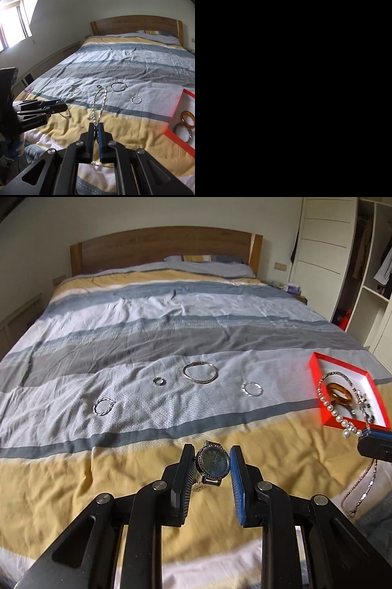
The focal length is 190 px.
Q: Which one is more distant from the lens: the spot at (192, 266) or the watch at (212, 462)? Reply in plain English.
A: The spot at (192, 266) sits farther back.
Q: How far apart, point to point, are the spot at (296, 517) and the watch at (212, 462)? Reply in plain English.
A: I get 6.2 centimetres.
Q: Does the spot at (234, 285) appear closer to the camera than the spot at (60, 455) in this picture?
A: nope
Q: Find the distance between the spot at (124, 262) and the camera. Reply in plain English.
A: Depth: 130.7 centimetres.
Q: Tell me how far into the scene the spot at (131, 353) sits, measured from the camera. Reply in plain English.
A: The camera is 42.6 centimetres from the spot at (131, 353).
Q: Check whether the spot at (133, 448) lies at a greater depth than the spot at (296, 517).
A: yep
